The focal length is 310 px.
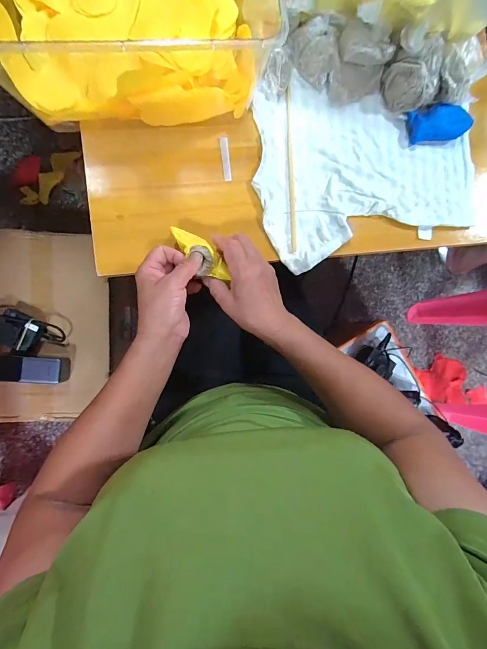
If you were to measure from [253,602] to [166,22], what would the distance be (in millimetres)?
574

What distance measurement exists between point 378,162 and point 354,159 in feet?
0.117

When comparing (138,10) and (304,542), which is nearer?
(304,542)

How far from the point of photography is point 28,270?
70.1cm

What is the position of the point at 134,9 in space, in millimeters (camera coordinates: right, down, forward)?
(-133, -386, 382)

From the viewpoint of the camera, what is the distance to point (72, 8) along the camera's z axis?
377mm

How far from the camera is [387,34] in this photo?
414 millimetres

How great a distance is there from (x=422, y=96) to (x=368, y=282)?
584 millimetres

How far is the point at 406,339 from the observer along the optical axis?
3.192 feet

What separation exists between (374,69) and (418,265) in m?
0.700

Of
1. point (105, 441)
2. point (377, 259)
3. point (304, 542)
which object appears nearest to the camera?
point (304, 542)

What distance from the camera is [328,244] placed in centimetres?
43.0

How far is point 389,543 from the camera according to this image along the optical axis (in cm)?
19.4

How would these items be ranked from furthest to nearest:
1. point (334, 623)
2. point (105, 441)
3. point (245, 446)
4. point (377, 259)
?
point (377, 259), point (105, 441), point (245, 446), point (334, 623)

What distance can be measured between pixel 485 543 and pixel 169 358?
11.57 inches

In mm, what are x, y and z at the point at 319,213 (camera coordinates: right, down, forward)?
(105, -153, 430)

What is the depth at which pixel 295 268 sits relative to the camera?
1.452ft

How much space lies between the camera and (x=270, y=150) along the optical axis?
42.6 centimetres

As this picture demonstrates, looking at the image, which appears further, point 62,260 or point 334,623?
point 62,260

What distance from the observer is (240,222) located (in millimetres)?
429

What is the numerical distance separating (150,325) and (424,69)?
0.481 m

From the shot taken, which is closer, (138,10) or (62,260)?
(138,10)

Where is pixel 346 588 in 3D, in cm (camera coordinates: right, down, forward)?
(5.7, 14.5, 17.2)
